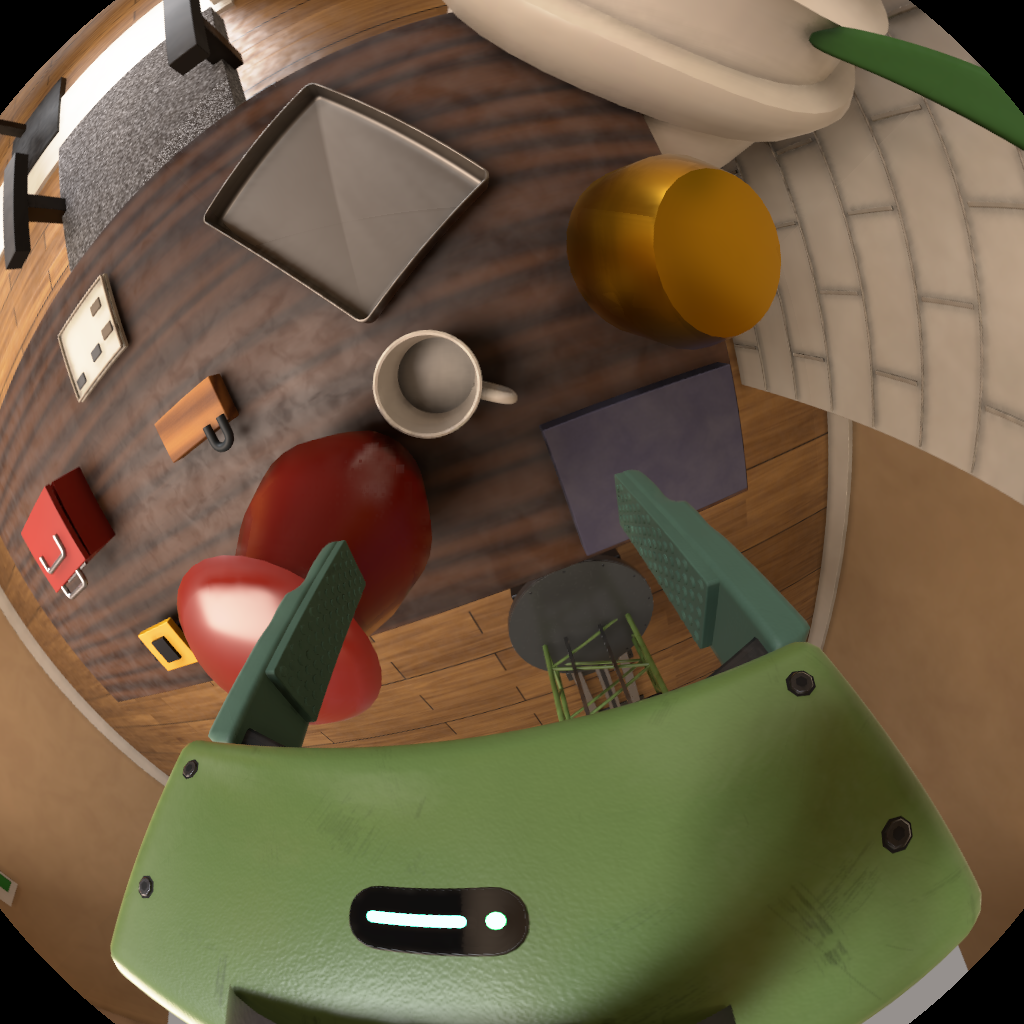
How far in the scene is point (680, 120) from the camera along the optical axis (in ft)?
0.824

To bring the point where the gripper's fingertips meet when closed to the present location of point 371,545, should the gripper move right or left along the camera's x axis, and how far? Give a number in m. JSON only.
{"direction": "left", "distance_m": 0.086}

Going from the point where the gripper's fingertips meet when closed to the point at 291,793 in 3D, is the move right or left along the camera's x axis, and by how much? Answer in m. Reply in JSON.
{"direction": "left", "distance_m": 0.019}

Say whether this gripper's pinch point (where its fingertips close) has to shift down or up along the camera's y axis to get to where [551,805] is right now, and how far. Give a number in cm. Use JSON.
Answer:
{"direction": "down", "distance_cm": 2.4}

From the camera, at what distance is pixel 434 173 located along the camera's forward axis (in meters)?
0.292

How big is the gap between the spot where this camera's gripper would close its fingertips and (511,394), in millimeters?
225

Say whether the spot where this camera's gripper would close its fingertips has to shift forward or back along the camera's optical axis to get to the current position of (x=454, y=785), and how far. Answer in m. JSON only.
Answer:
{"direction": "back", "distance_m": 0.108}

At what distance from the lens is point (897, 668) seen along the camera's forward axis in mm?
1091

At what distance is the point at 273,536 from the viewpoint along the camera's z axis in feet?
0.720

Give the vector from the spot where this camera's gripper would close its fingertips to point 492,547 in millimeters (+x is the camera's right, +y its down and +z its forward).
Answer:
(-13, 37, 344)

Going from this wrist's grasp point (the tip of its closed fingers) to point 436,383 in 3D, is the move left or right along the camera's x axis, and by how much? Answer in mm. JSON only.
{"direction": "left", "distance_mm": 68}

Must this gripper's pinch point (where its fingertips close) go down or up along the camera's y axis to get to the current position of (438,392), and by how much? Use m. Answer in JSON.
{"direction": "up", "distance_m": 0.134}

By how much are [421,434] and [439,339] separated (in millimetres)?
118

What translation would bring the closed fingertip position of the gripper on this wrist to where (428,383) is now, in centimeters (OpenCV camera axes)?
(-7.7, -14.3, 24.5)

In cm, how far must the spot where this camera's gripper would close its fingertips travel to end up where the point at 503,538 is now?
34.1

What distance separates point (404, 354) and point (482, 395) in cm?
11.5

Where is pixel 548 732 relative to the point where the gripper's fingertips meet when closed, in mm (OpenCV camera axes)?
(16, 19, -102)

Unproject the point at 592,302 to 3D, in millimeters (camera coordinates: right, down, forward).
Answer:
(73, -191, 316)

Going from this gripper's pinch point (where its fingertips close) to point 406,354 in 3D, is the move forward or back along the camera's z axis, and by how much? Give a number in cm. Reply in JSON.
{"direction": "forward", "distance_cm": 22.9}

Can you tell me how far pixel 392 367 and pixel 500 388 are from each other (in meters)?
0.109
